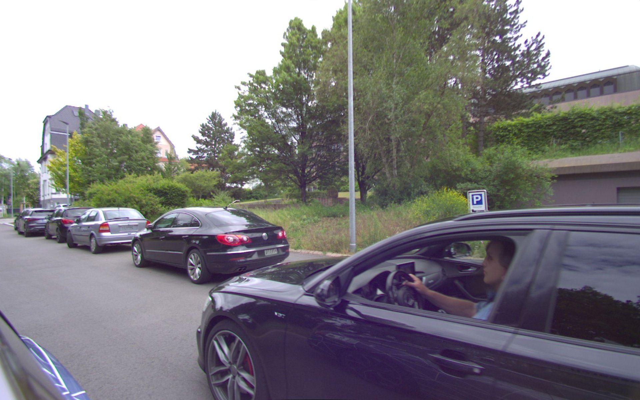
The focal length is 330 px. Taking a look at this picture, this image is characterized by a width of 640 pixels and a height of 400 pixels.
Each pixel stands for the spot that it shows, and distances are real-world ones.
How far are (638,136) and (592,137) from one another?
1.40 metres

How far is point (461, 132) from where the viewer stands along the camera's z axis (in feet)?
44.1

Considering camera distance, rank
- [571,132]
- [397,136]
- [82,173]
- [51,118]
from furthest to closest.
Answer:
1. [51,118]
2. [82,173]
3. [571,132]
4. [397,136]

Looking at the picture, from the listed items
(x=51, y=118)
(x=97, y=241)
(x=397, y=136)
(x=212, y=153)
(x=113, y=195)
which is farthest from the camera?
(x=51, y=118)

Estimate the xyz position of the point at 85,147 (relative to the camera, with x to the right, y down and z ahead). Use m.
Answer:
(-23.36, -5.11, 33.88)

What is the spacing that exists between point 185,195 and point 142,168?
572 inches

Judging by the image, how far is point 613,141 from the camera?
13434mm

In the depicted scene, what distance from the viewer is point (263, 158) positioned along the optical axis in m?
19.7

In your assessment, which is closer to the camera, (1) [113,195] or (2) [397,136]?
(2) [397,136]

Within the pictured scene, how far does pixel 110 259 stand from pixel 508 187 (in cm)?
1326

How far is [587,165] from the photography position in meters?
12.8

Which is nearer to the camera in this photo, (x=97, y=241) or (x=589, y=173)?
(x=97, y=241)

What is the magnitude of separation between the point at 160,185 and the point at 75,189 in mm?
15538

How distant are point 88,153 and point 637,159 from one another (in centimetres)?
4044

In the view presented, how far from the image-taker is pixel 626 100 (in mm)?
13597

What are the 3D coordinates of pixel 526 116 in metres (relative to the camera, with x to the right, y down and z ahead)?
(12.14, -4.60, 19.11)

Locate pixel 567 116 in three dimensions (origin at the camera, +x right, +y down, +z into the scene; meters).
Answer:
(10.89, -3.43, 14.33)

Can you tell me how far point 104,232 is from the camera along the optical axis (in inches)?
403

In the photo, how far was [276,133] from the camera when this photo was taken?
61.8 ft

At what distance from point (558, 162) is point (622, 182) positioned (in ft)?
6.91

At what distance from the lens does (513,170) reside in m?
11.8

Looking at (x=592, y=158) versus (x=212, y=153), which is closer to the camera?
(x=592, y=158)

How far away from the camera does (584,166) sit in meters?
12.8
